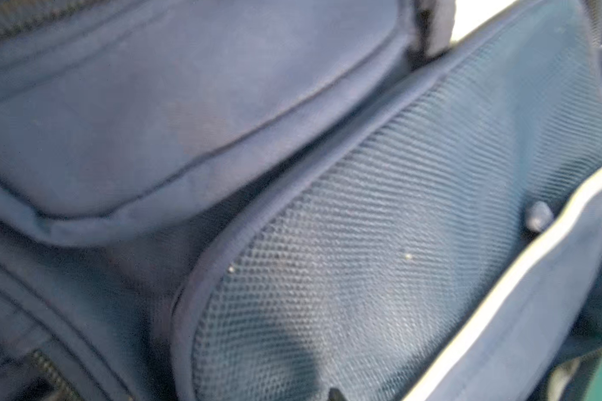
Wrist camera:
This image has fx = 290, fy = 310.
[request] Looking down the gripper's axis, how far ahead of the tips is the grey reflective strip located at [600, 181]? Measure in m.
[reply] 0.065 m
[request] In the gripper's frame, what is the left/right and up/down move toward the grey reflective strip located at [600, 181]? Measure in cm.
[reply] 15.5 cm to the right, 4.2 cm up
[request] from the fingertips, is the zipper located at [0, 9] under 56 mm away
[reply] No
